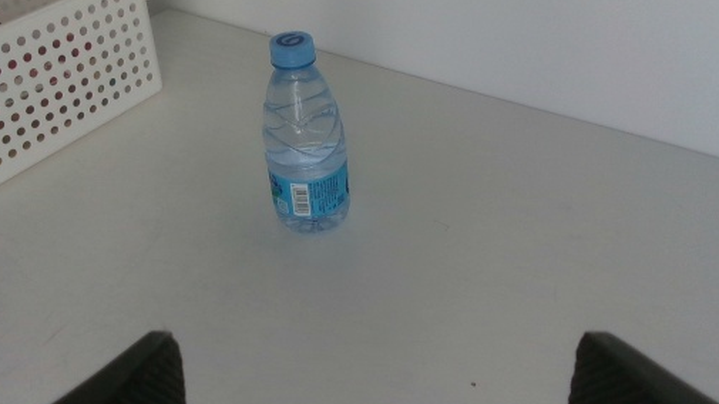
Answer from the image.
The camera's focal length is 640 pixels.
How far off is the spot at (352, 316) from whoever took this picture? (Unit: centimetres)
47.7 centimeters
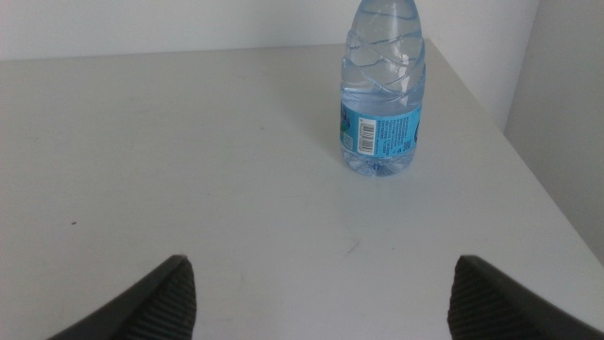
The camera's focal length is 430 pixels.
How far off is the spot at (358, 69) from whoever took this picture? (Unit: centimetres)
31.7 centimeters
